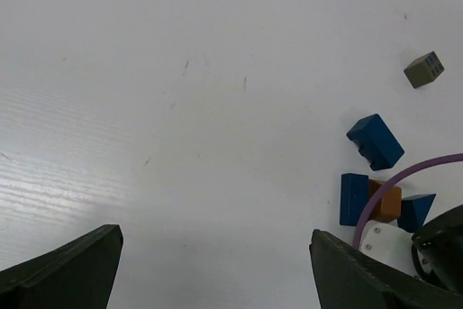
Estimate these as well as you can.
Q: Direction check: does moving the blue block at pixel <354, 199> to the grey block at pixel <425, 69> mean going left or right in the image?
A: right
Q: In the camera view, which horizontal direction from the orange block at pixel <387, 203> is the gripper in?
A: left
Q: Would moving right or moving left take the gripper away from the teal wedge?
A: left
